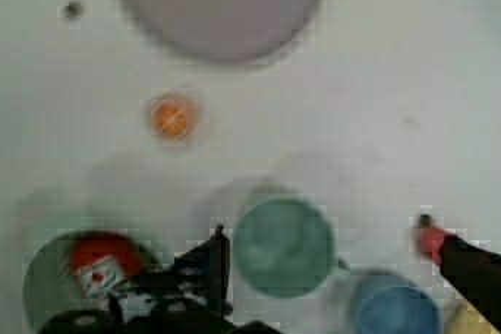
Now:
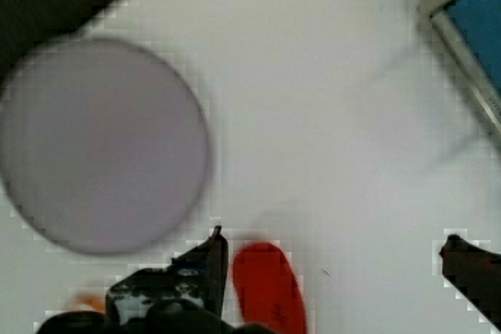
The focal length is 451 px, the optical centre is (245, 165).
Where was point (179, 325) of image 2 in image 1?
on the gripper
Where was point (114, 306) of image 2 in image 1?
on the gripper
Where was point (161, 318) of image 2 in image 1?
on the gripper
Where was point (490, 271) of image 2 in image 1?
on the gripper
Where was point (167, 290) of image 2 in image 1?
on the gripper
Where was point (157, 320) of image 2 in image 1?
on the gripper
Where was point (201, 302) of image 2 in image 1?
on the gripper
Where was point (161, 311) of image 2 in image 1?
on the gripper
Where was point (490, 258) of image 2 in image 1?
on the gripper
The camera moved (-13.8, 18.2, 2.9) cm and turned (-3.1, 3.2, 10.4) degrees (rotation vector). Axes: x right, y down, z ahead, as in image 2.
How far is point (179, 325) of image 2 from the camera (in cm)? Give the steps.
In image 1: it moves with the camera, so can't triangulate
Depth by eye ≈ 9.3 cm
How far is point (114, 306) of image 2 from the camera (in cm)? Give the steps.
In image 1: it moves with the camera, so can't triangulate
Depth by eye ≈ 11.0 cm
